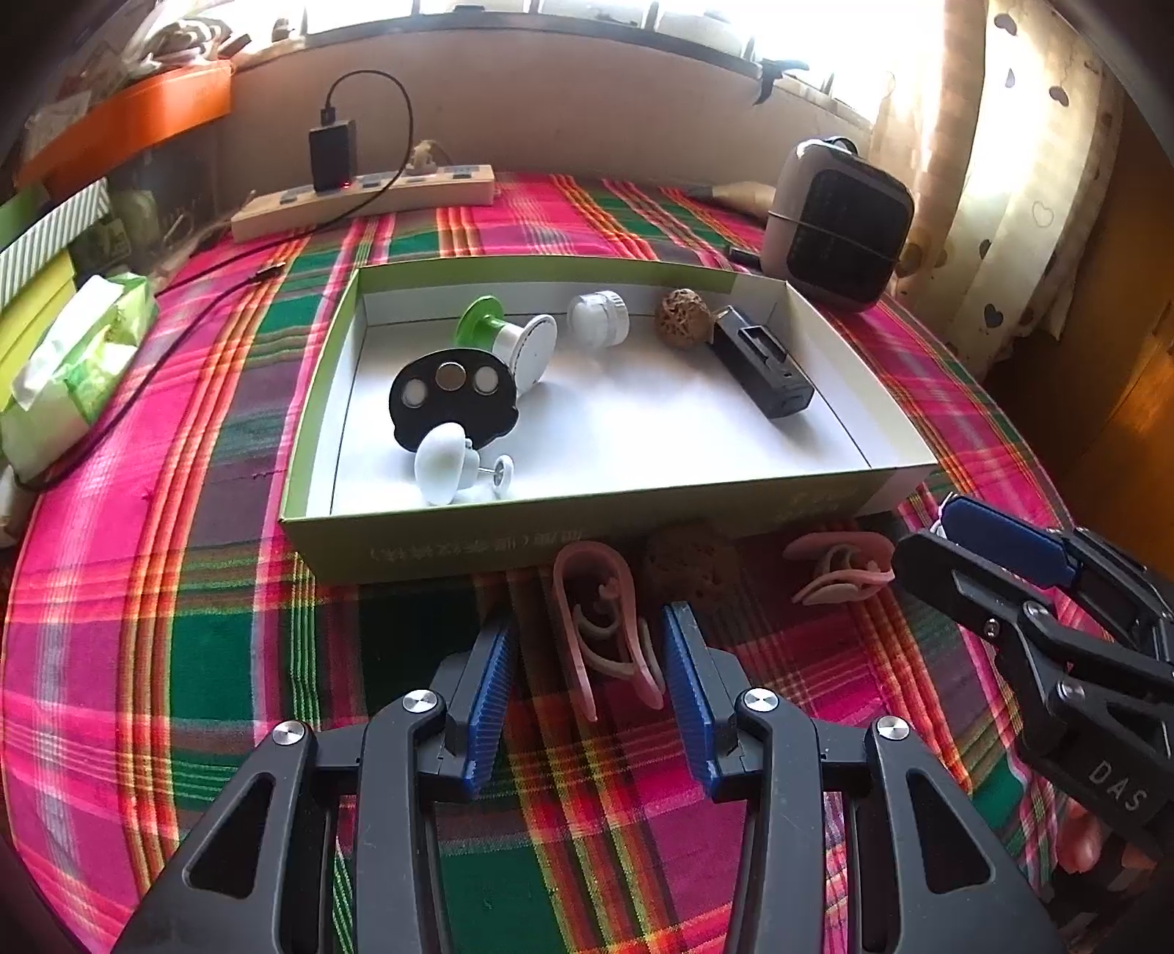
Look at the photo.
**Could you tell me whether the white cap would fit into a gap 0.07 m wide? Reply YES or NO.**
YES

**Which is nearer in depth, the black block or the green-rimmed white box? Tell me briefly.**
The green-rimmed white box, by the look of it.

**Could you estimate how far the brown ball is from the camera? Tell me briefly.**
0.204 m from the camera.

**Tell me how far into the scene the white cap sits, measured from the camera. Answer in a sentence.**
The camera is 0.189 m from the white cap.

**Between the white knob and the black disc, which is at greater depth? Answer in a sentence.**
That would be the black disc.

